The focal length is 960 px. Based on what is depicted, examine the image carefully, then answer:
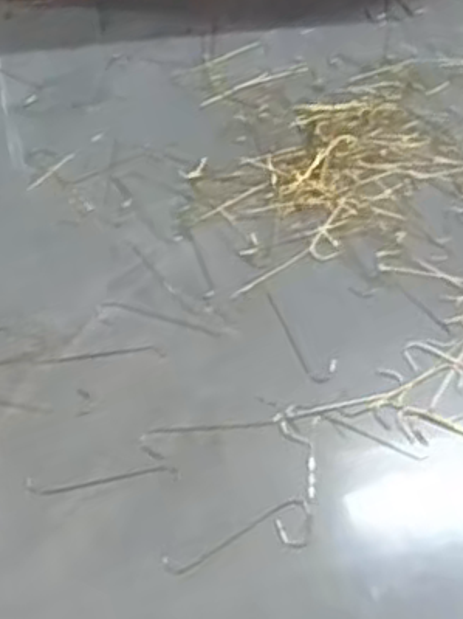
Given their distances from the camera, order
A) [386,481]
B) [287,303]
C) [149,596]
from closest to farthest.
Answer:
[149,596], [386,481], [287,303]

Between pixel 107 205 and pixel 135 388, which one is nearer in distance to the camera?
pixel 135 388

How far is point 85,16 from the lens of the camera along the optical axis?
0.627m

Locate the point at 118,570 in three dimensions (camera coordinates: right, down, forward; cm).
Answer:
(-4.5, 10.0, 38.9)

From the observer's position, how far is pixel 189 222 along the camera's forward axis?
510 millimetres

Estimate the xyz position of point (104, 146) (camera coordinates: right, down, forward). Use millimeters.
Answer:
(-73, -93, 544)

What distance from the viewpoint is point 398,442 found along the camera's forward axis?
43.6 centimetres

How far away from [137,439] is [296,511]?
0.074 m

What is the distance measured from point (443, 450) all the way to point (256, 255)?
135 mm

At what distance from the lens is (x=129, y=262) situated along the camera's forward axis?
1.613ft

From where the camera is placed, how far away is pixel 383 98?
23.22 inches

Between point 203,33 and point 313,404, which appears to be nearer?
point 313,404

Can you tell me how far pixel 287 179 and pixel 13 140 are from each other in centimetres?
15.9

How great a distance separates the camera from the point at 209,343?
0.464m

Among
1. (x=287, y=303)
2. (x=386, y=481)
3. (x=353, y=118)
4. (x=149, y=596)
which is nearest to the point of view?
(x=149, y=596)

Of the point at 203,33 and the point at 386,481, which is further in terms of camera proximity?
the point at 203,33

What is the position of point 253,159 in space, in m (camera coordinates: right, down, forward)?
(0.012, -0.085, 0.542)

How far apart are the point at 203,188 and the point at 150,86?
9.8 centimetres

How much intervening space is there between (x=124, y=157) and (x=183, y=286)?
0.099 metres

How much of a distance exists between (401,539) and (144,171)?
23.9 centimetres

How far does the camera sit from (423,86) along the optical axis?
604 mm

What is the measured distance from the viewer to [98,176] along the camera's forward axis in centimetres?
52.8

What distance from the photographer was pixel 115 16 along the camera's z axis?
0.629 metres
